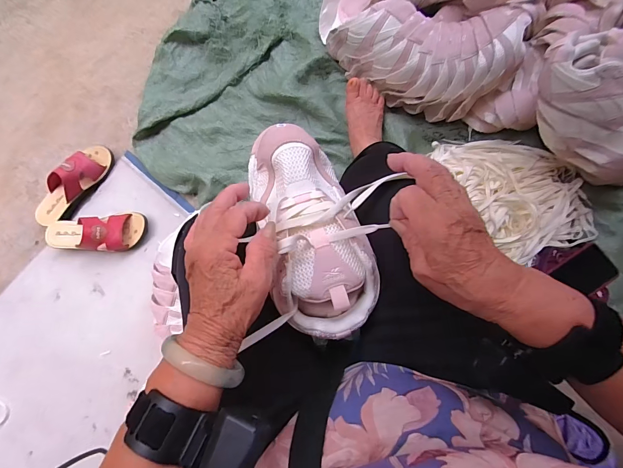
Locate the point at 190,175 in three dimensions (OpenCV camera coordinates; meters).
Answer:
(-0.271, -0.131, 0.760)

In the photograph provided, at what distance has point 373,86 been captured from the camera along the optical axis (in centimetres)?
73.9

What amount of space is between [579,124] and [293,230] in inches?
21.92

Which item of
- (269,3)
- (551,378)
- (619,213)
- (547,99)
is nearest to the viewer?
(551,378)

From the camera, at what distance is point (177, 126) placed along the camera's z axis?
32.74 inches

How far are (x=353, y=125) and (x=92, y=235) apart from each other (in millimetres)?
608

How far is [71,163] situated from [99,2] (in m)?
0.49

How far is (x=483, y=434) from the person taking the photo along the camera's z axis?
10.57 inches

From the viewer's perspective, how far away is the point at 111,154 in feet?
2.73

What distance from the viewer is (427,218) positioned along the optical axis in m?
0.25

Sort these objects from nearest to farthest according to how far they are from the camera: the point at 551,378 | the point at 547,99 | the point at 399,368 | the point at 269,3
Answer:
the point at 551,378
the point at 399,368
the point at 547,99
the point at 269,3

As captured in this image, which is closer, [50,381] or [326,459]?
[326,459]

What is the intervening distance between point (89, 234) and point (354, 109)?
2.061 feet

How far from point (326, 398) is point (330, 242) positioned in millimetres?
155

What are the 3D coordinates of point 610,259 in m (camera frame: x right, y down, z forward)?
(0.638, 0.055, 0.723)

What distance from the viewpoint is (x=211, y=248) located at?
0.822 feet

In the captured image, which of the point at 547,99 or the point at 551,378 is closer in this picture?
the point at 551,378

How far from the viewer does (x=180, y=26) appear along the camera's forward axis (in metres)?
0.83

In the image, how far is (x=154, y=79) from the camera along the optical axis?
2.750 feet

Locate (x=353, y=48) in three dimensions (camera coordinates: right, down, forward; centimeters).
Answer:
(9.2, -40.8, 74.4)

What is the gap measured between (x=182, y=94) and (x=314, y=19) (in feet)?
1.21

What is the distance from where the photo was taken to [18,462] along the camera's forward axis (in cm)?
77.2

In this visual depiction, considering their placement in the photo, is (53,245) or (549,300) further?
(53,245)
